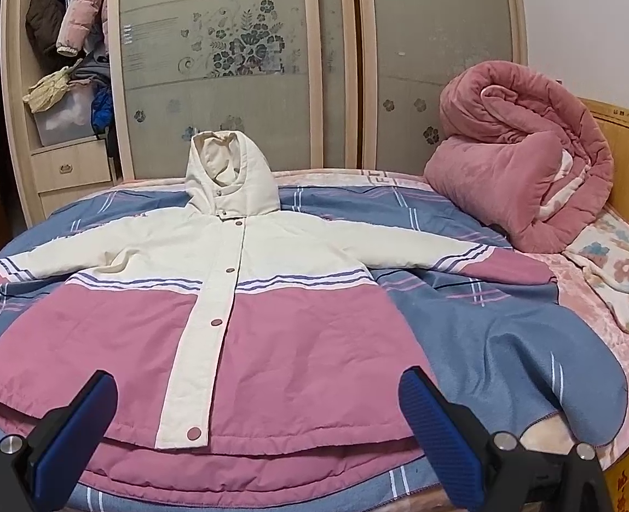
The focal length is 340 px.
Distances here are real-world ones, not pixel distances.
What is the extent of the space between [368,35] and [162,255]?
114.6cm

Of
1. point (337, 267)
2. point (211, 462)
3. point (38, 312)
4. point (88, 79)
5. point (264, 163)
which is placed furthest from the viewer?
point (88, 79)

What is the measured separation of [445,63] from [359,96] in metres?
0.428

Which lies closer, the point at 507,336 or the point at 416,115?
the point at 507,336

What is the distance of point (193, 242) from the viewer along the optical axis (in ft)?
2.094

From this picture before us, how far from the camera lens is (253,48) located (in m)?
1.094

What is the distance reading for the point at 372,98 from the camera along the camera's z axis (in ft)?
4.078

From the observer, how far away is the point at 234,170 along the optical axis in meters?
0.815

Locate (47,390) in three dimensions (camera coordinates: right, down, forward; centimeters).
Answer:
(-28.1, 14.4, 25.6)

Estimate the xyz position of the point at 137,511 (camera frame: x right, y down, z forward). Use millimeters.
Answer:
(-161, 248, 222)

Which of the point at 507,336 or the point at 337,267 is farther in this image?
the point at 337,267

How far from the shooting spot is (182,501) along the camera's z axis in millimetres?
234

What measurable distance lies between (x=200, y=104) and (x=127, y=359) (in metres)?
1.113

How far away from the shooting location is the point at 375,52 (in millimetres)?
1158

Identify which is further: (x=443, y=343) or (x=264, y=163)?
(x=264, y=163)

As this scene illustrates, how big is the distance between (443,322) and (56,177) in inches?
64.03

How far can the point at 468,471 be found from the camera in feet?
0.211

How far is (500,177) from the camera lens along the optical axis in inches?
31.07

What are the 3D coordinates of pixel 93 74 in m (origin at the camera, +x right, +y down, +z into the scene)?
(-0.892, -0.798, 1.054)

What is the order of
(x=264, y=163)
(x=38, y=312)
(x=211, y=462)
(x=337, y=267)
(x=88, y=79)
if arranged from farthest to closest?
(x=88, y=79), (x=264, y=163), (x=337, y=267), (x=38, y=312), (x=211, y=462)

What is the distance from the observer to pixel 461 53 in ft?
3.878

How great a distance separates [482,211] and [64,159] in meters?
1.642

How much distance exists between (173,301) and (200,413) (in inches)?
8.08
